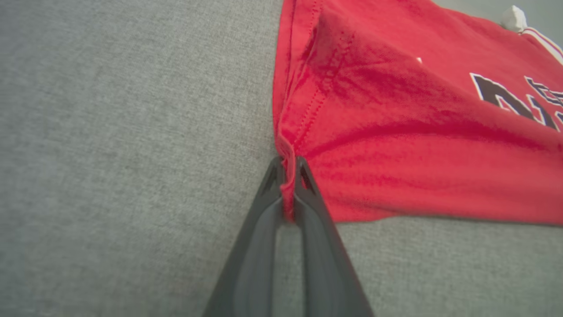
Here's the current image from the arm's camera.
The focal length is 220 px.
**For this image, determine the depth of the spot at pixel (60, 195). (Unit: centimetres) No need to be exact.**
8 centimeters

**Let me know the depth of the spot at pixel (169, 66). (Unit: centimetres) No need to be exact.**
11 centimeters

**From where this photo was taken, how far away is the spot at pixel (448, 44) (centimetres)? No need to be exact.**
17 centimeters

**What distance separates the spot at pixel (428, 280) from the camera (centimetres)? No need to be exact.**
10 centimeters

